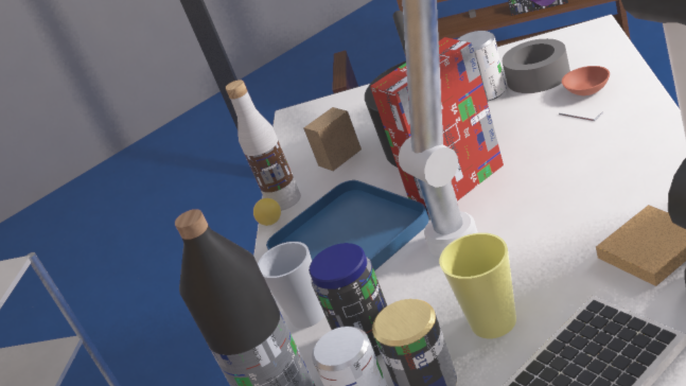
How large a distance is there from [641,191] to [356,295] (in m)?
0.45

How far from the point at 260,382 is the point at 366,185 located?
1.651 feet

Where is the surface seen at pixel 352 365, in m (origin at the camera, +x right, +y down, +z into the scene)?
(0.010, 0.185, 0.922)

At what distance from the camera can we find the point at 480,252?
3.474ft

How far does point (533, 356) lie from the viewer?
988 millimetres

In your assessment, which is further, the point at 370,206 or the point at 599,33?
the point at 599,33

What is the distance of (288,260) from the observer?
1.19m

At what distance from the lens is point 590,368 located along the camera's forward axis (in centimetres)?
94.3

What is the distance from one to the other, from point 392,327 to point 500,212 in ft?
1.19

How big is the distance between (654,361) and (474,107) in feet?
1.60

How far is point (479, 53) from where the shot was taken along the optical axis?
1.48 m

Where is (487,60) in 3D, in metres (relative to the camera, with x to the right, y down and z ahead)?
(0.253, -0.232, 1.488)

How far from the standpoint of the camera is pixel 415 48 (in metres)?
1.07

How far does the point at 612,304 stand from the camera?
39.91 inches

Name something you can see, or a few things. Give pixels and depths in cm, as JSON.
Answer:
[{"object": "can", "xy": [415, 352], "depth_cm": 94.5}, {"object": "jar", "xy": [348, 288], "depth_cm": 102.6}, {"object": "ball", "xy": [266, 211], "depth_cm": 139.5}]

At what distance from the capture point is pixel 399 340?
940 mm

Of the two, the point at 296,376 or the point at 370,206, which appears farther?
the point at 370,206
